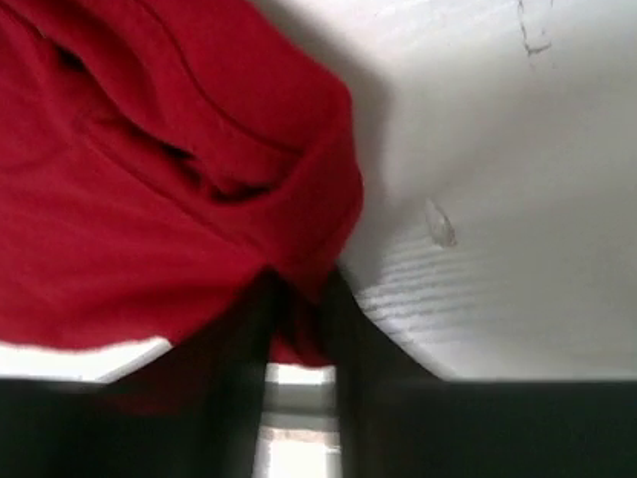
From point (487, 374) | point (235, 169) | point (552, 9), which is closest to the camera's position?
point (552, 9)

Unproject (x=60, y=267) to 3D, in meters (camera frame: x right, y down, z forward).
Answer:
(-0.068, 0.007, 0.160)

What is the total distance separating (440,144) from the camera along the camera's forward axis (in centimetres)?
11.0

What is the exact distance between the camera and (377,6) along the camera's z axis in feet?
0.310

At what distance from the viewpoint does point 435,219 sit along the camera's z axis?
125 mm

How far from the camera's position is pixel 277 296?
5.11 inches

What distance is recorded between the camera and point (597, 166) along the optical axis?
10.2 centimetres

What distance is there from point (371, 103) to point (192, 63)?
0.033 m

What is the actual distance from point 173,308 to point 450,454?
13.5 centimetres

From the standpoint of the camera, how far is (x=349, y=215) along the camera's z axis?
0.123m

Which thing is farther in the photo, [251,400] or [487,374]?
[487,374]

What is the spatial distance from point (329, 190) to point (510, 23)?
0.044m

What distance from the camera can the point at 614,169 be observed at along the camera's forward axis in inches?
3.99

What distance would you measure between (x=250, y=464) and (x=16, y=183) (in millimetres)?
92

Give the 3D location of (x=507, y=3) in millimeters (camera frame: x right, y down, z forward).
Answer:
(28, -35, 87)

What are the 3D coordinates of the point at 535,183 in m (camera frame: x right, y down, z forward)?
(0.040, -0.010, 0.109)

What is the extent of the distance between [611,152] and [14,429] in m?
0.097

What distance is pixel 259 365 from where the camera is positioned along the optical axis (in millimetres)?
96

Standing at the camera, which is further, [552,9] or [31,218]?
[31,218]

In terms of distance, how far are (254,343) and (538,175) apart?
0.059 meters

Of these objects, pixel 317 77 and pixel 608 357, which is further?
pixel 608 357

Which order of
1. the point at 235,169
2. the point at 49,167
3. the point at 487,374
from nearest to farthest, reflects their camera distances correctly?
the point at 235,169, the point at 49,167, the point at 487,374

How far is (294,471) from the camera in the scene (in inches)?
9.90
